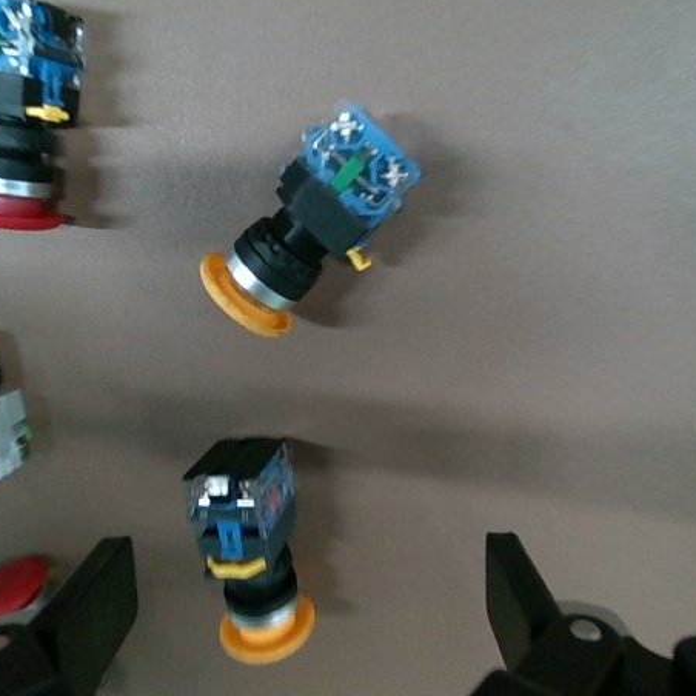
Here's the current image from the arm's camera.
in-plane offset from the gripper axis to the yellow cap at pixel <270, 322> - 16 millimeters left / 57 millimeters up
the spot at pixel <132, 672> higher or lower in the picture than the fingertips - lower
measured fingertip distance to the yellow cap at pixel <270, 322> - 74 millimeters
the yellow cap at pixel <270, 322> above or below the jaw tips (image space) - above
